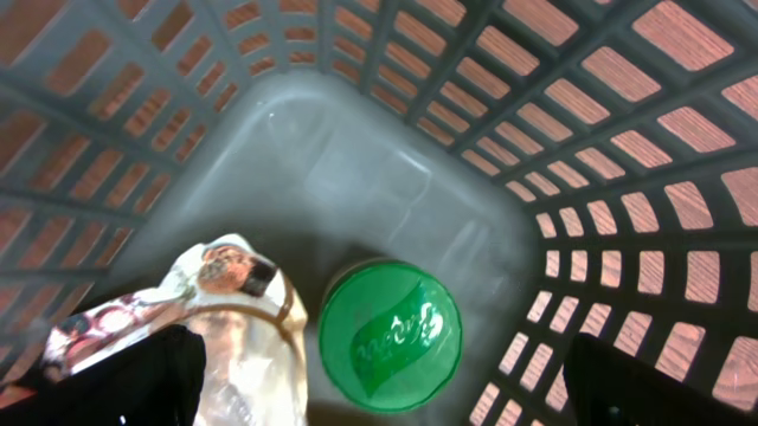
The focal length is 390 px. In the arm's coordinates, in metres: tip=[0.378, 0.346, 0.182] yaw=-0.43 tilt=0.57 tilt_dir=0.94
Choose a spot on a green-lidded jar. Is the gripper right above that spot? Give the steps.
Green-lidded jar: pixel (391, 329)
Spot straight below the gripper: (355, 307)
Error right in the image ≈ 0.016 m
Error up in the image ≈ -0.010 m
Image right, in the arm's axes = (cos(yaw), sin(yaw)) = (cos(-0.43), sin(-0.43)) = (0.909, -0.417)
Image up, in the arm's axes = (-sin(yaw), cos(yaw)) = (0.417, 0.909)
Move = error right × image right + error up × image up = 0.016 × (0.909, -0.417) + (-0.010) × (0.417, 0.909) = (0.010, -0.016) m
Goal = tip + move = (0.378, 0.346) + (0.010, -0.016) = (0.388, 0.330) m
Length of the move = √(0.010² + (-0.016)²) = 0.019 m
Lined up (within 0.02 m)? 0.019 < 0.02, so yes
